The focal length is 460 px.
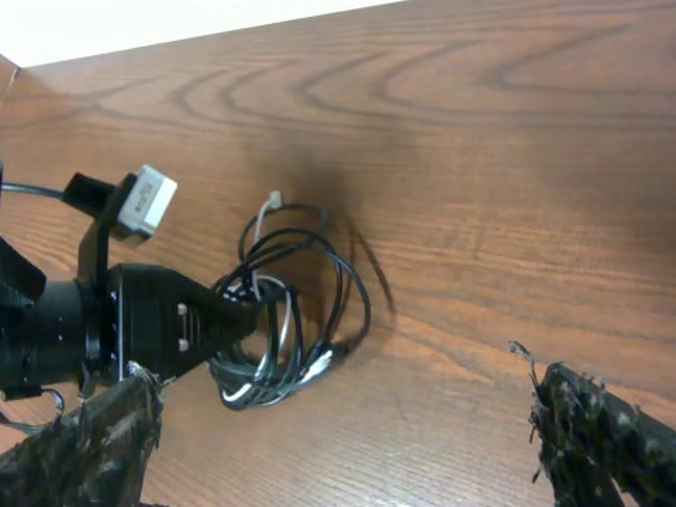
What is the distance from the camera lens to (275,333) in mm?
371

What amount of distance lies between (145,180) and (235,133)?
0.25 metres

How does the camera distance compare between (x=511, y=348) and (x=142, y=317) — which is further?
(x=511, y=348)

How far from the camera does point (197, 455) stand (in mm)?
385

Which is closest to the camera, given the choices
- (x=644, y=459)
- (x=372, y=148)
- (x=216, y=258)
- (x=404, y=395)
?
(x=644, y=459)

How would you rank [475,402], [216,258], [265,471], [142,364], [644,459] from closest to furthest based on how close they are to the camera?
1. [644,459]
2. [142,364]
3. [475,402]
4. [265,471]
5. [216,258]

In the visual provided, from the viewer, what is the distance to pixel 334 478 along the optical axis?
327mm

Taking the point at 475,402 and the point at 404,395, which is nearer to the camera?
the point at 475,402

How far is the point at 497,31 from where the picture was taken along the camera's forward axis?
15.72 inches

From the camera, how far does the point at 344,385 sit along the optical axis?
1.144 ft

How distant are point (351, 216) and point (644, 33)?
261mm

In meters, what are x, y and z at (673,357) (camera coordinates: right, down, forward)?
(0.194, 0.060, 0.264)

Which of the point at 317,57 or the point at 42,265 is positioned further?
the point at 42,265

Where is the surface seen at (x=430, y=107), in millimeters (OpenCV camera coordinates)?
(81, -128, 403)

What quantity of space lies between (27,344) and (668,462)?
25.1cm

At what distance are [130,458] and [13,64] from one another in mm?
1044

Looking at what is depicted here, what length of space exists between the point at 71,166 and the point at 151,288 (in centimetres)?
51.0

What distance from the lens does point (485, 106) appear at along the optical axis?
14.90 inches

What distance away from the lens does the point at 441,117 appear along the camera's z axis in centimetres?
39.4

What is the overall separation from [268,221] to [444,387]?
8.82 inches

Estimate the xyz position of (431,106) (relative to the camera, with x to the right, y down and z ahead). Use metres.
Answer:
(0.082, -0.130, 0.403)

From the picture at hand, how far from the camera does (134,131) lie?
60.4 centimetres

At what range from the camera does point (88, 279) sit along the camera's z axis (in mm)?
259
